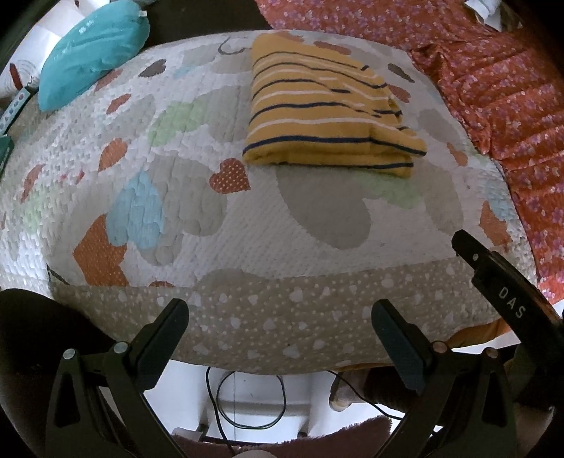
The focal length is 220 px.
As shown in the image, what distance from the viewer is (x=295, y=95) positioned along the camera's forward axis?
0.641 ft

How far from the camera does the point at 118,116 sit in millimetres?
261

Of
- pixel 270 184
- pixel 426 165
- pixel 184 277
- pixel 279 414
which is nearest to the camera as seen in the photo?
pixel 184 277

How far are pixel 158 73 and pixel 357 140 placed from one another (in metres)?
0.43

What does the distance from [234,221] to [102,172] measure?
21.9 centimetres

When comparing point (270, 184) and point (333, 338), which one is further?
point (270, 184)

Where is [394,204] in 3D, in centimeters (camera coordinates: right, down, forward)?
(13.2, -3.7, 22.6)

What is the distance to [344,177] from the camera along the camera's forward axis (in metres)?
0.23

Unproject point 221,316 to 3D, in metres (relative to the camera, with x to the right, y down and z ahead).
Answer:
(-0.055, 0.074, 0.187)

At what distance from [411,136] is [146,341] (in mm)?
295

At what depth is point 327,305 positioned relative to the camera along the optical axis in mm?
191

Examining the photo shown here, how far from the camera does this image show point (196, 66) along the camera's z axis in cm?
30.6

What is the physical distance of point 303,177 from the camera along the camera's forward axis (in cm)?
22.4

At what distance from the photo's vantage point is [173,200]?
206 millimetres

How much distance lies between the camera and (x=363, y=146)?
20.2 centimetres

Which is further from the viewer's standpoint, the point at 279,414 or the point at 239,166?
the point at 279,414

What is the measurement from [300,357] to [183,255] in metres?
0.15

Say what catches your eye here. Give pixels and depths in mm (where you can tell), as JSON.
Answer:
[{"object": "teal pillow", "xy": [92, 49]}, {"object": "heart-patterned quilt", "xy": [247, 226], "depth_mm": 203}]
